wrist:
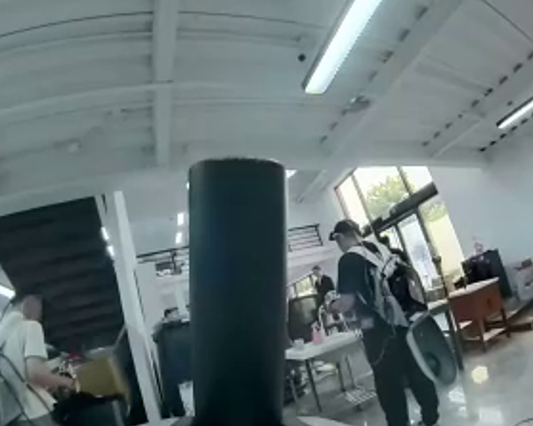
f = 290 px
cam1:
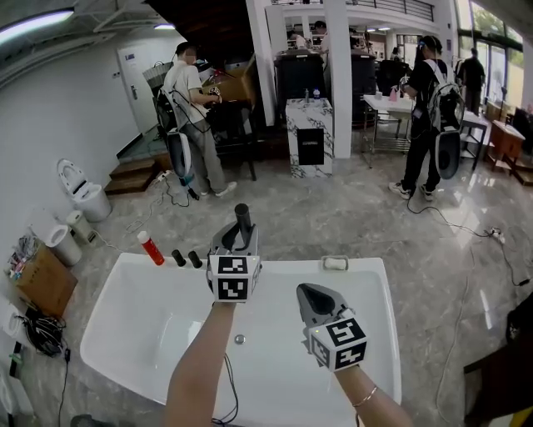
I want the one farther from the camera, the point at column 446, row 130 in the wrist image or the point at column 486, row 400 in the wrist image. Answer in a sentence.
Between the point at column 446, row 130 in the wrist image and the point at column 486, row 400 in the wrist image, the greater distance from the camera belongs to the point at column 446, row 130 in the wrist image.
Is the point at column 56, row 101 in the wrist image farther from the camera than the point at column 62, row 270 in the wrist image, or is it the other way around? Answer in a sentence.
Between the point at column 62, row 270 in the wrist image and the point at column 56, row 101 in the wrist image, the one that lies farther from the camera is the point at column 62, row 270 in the wrist image.
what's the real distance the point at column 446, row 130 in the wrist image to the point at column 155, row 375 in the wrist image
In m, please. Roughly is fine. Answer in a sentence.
The point at column 446, row 130 in the wrist image and the point at column 155, row 375 in the wrist image sit about 7.3 m from each other.
